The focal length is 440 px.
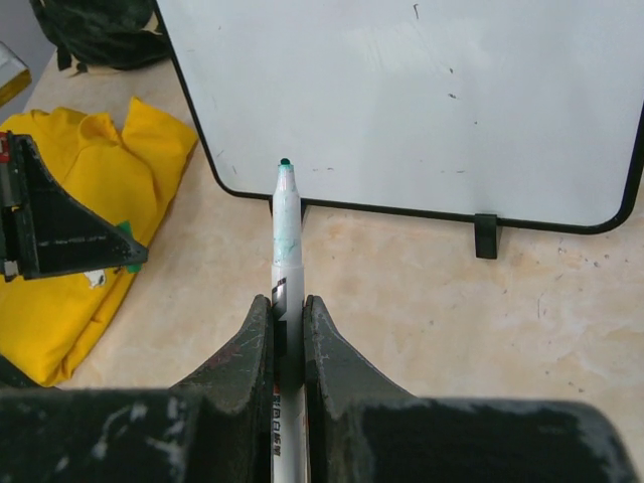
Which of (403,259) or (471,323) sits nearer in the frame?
(471,323)

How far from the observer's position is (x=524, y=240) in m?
0.291

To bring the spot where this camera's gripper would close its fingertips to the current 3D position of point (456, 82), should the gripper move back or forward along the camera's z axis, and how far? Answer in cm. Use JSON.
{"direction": "forward", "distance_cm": 8.7}

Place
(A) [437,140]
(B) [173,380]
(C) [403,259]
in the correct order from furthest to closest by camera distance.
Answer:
(B) [173,380] → (C) [403,259] → (A) [437,140]

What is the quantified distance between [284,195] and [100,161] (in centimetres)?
34.7

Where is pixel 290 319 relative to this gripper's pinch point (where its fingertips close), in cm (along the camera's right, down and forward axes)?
(0.1, 0.0, -3.1)

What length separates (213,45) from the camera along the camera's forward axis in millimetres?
298

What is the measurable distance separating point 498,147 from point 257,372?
0.694ft

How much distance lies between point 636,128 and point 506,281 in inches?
4.51

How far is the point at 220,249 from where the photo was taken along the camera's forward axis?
1.290 ft

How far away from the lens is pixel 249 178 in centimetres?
35.9

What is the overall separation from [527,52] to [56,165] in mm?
470

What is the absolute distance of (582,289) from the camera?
268 millimetres

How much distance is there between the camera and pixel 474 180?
0.865ft

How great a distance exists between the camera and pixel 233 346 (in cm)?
9.7

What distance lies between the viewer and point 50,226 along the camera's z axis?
297mm

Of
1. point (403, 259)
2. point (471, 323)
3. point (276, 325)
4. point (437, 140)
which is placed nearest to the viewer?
point (276, 325)

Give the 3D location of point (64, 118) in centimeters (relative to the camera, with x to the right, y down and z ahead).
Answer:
(-28.6, -13.7, 47.0)

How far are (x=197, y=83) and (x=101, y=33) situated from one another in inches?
9.50

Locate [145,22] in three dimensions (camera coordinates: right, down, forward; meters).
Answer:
(-0.186, -0.230, 0.449)

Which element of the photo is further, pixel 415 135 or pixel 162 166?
pixel 162 166

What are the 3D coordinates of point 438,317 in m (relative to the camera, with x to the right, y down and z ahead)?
(0.078, 0.051, 0.296)

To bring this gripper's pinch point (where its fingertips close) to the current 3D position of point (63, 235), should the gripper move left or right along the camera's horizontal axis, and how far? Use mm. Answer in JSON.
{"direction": "left", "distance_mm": 176}

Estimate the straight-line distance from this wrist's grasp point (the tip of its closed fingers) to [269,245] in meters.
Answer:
0.228

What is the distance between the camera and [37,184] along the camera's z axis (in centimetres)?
29.0

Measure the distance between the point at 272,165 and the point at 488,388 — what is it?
216mm

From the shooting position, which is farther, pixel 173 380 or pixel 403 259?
pixel 173 380
